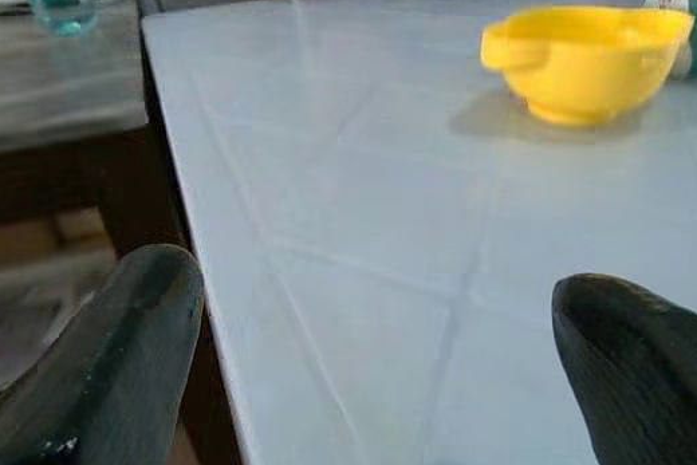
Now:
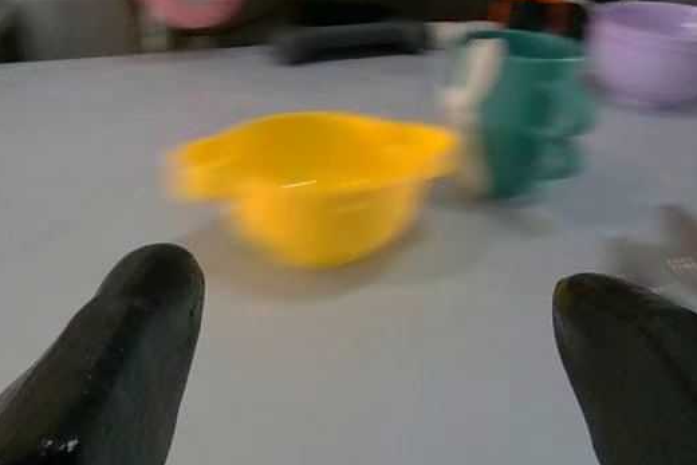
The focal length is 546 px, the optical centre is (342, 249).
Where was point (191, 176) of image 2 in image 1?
[503, 50]
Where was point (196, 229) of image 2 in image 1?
[464, 109]
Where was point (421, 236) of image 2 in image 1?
[650, 105]
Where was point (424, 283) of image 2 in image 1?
[676, 133]
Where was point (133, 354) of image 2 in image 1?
on the gripper
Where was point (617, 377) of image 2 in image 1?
on the gripper
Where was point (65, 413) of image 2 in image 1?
on the gripper
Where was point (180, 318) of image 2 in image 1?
on the gripper
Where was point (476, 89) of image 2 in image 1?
out of view
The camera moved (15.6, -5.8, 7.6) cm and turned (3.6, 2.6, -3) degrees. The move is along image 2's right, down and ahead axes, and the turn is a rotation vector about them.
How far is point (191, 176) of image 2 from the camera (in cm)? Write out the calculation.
In image 1: (503, 50)
Lens distortion: small
Corrected for the turn = (503, 50) rotated by (-3.6, -2.6, 3) degrees = (482, 98)
Shift in x = 482 - 191 = 291 px
Pixels from centre = 482 - 342 = 140 px
Depth = (focal length * move right - pixels from centre * move ahead) / shift = (546 * 15.6 - 140 * 7.6) / 291 = (8517.6 - 1064) / 291 = 7453.6 / 291 = 25.6 cm
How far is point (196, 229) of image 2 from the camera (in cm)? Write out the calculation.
In image 1: (464, 109)
Lens distortion: small
Corrected for the turn = (464, 109) rotated by (-3.6, -2.6, 3) degrees = (443, 152)
Shift in x = 443 - 196 = 247 px
Pixels from centre = 443 - 342 = 101 px
Depth = (focal length * move right - pixels from centre * move ahead) / shift = (546 * 15.6 - 101 * 7.6) / 247 = (8517.6 - 767.6) / 247 = 7750 / 247 = 31.4 cm
